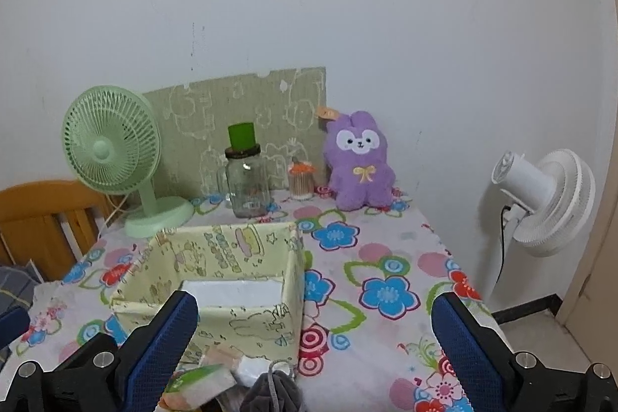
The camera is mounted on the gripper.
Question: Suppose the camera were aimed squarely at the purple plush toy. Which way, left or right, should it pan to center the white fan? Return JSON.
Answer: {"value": "right"}

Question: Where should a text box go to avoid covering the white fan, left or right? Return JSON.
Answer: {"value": "left"}

